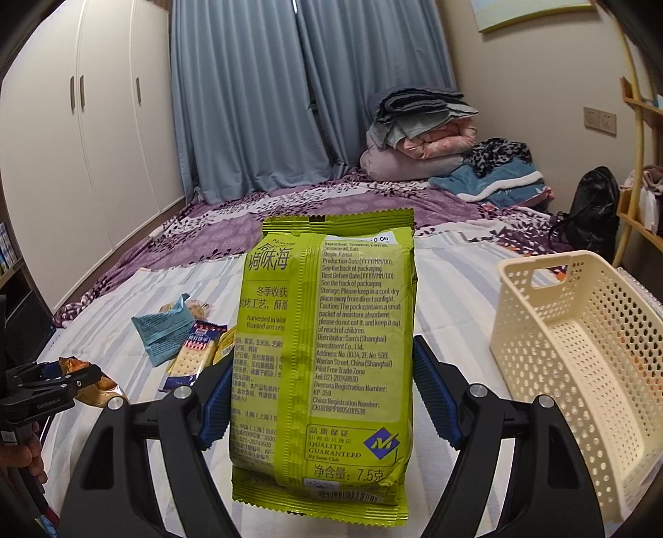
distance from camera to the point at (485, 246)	51 centimetres
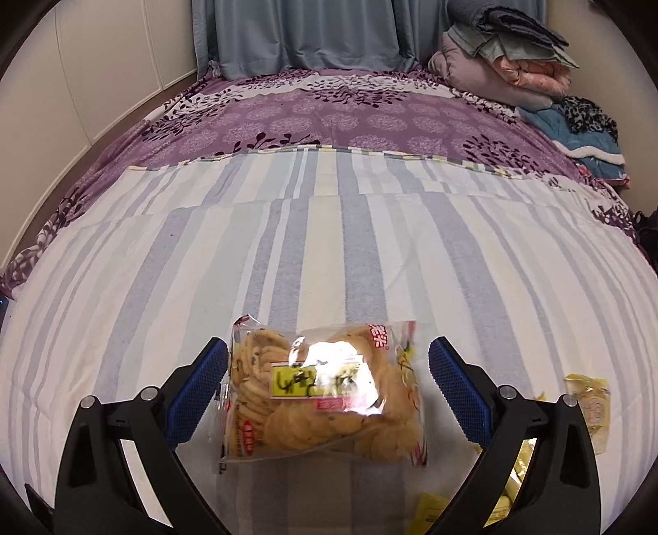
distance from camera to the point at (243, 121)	54 centimetres
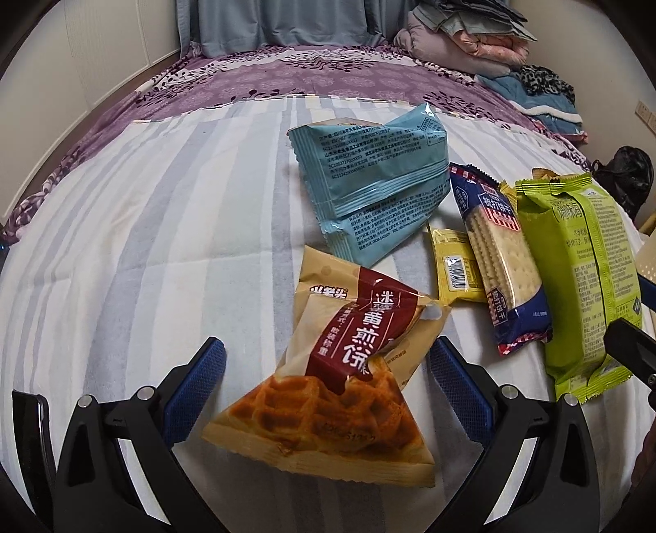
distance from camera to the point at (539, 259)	11 centimetres
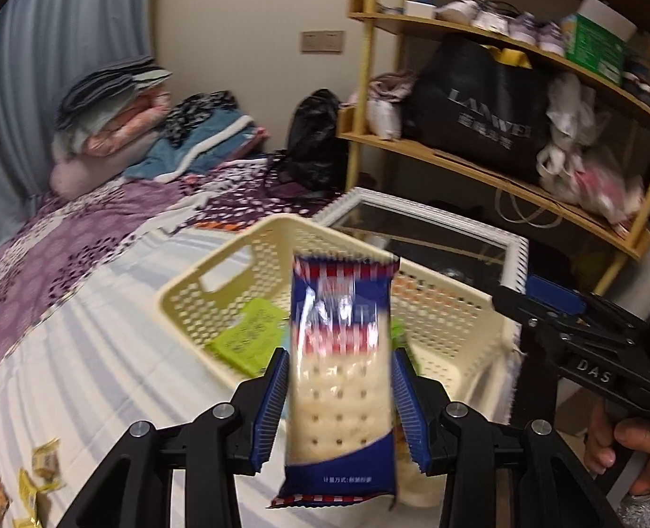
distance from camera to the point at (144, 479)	4 centimetres
